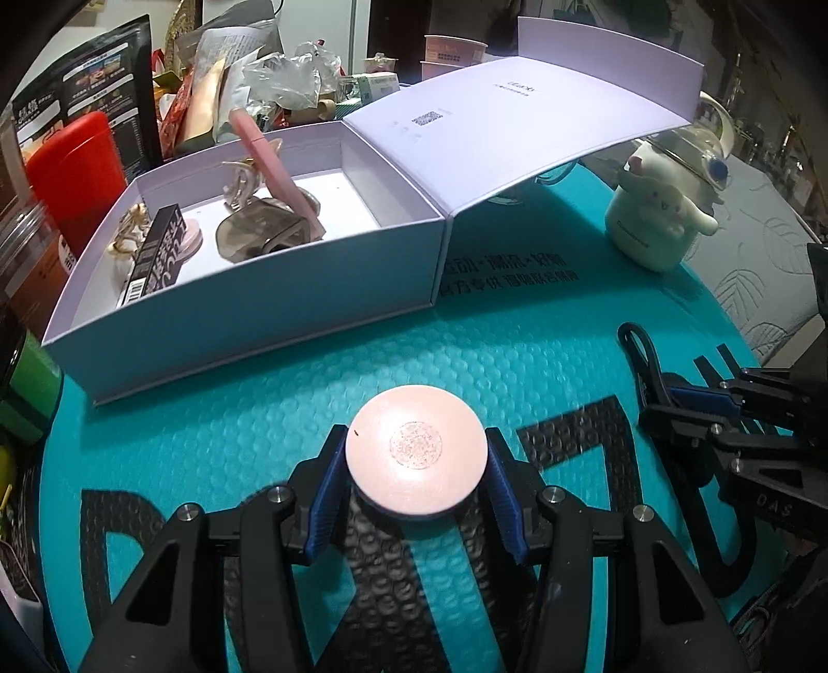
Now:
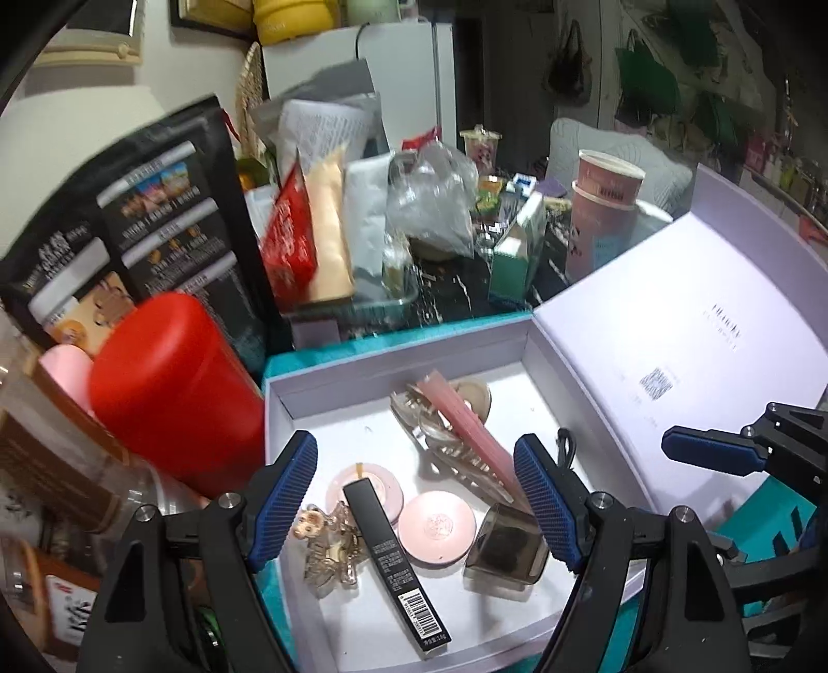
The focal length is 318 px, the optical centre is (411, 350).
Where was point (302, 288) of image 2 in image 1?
[179, 135]
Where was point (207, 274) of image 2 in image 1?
[116, 120]
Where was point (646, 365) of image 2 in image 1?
[421, 114]
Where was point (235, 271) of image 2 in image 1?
[135, 119]
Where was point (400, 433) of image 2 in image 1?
[222, 209]
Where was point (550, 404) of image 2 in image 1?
[355, 182]
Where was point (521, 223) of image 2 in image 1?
[356, 78]
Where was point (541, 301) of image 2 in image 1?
hidden
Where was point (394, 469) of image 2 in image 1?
[206, 229]
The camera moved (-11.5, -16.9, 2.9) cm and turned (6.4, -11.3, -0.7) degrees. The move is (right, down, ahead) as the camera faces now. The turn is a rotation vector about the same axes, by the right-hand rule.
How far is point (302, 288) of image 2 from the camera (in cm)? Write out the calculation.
Same point in image 1: (179, 135)
Lens distortion: too large to triangulate
Depth ~ 27.6 cm
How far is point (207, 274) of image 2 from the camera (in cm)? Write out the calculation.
Same point in image 1: (116, 120)
Lens distortion: too large to triangulate
Depth ~ 20.9 cm
